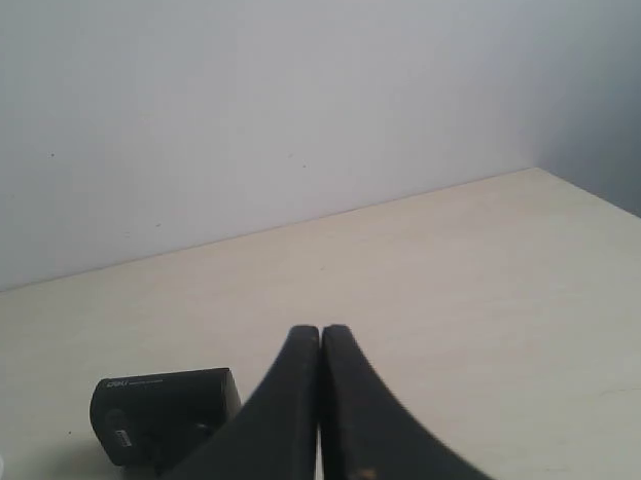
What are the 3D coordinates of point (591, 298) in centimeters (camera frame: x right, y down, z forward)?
(23.5, 5.1, 44.9)

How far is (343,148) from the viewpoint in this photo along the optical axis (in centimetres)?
62.5

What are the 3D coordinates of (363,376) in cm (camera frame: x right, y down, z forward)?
(0.8, 2.5, 9.3)

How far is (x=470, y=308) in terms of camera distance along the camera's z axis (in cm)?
46.4

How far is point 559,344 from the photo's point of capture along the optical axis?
0.41 meters

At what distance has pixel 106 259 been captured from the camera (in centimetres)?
64.1

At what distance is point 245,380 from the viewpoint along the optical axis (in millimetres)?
430

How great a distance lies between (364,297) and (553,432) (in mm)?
208

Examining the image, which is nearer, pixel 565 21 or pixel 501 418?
pixel 501 418

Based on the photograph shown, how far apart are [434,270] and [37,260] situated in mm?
471

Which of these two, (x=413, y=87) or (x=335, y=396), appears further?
(x=413, y=87)

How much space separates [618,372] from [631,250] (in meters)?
0.18

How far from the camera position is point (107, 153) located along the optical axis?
569 mm

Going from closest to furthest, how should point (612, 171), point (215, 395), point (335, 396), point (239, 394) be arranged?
point (335, 396) → point (215, 395) → point (239, 394) → point (612, 171)

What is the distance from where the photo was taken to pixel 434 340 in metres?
0.43

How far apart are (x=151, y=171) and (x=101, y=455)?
31.8 centimetres

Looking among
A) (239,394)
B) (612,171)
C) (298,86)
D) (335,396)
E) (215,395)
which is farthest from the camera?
(612,171)

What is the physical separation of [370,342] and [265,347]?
95 mm

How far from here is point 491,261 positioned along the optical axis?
20.59 inches

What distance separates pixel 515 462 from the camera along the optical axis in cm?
32.6

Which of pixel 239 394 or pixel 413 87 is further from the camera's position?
pixel 413 87

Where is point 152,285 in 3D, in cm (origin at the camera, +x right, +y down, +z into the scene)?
(-19.6, 5.3, 59.6)

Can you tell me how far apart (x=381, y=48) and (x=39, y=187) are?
415 millimetres
